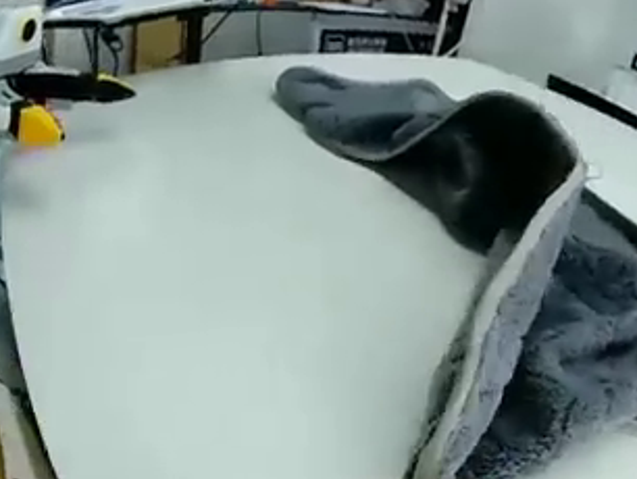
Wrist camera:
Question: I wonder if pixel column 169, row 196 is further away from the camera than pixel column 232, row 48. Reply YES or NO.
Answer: NO.

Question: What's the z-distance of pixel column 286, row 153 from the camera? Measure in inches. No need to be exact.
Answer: 17 inches.

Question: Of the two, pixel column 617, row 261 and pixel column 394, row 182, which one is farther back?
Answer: Pixel column 394, row 182, it's more distant.

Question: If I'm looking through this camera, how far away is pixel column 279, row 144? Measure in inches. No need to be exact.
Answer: It's roughly 17 inches from the lens.

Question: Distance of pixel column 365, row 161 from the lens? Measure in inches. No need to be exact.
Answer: The depth is 16 inches.

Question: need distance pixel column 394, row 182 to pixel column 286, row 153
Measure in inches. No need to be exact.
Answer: 4 inches or so.

